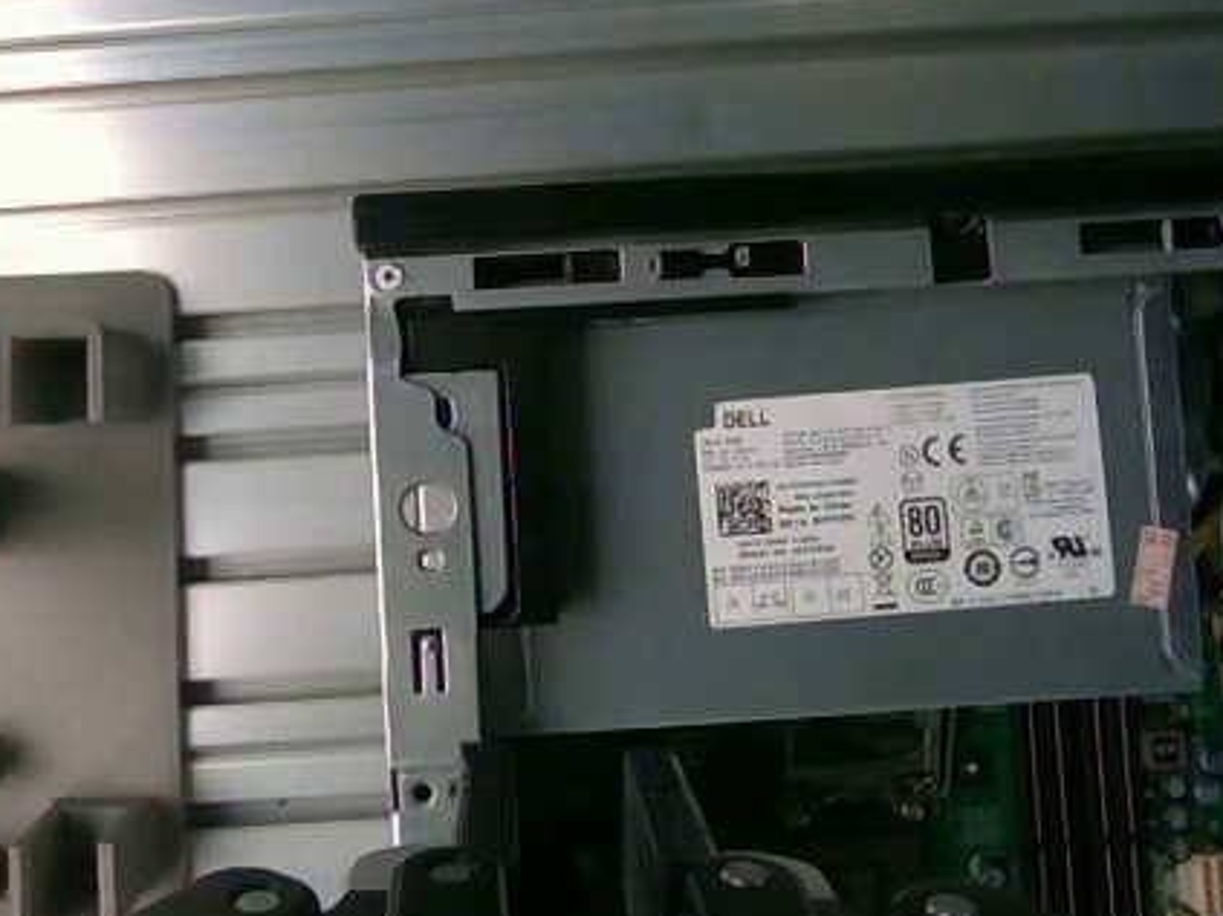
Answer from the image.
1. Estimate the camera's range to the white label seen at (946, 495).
21.6 centimetres.
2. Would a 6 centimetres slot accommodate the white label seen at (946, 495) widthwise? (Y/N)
Y.
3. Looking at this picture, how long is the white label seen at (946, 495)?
7.7 centimetres.
